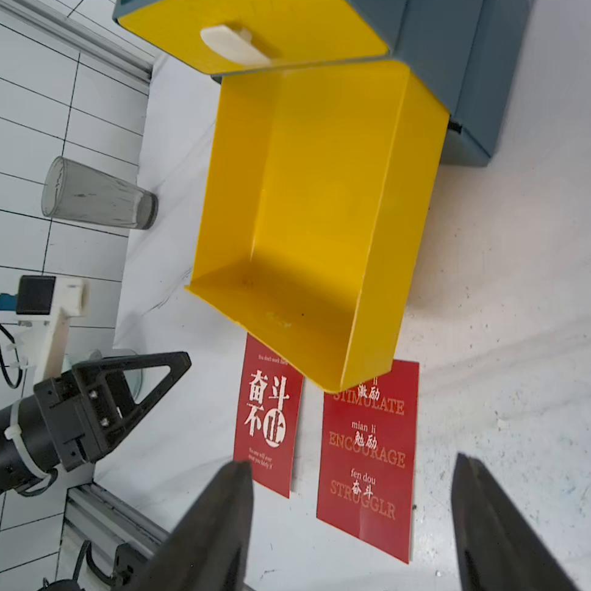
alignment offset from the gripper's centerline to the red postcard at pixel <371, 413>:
right by 0.016 m, down by 0.190 m
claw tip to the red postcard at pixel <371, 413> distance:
0.275 m
